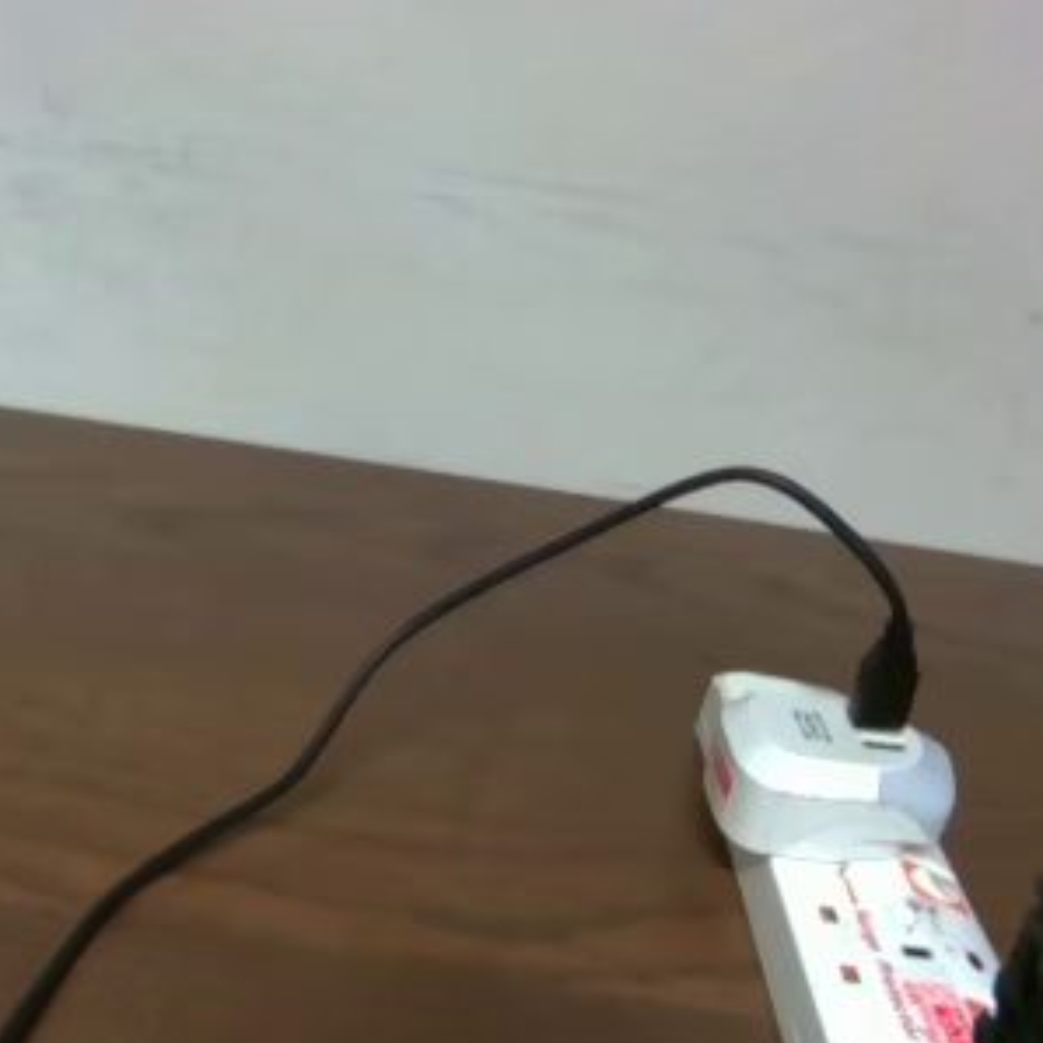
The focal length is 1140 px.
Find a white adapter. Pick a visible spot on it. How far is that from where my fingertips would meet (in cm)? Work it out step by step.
Where the fingertips would meet: pixel (399, 1041), depth ≈ 9.5 cm
White adapter: pixel (827, 792), depth ≈ 33.1 cm
Forward = object depth − fingertip depth = 33.1 − 9.5 = 23.6 cm
Right of the fingertips ≈ 12.5 cm
Down from the fingertips ≈ 1.4 cm
Straight-line distance = √(forward² + right² + down²) = √(23.6² + 12.5² + 1.4²) = 26.7 cm
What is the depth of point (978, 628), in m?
0.533
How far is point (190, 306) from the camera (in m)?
0.587
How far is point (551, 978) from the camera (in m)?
0.318
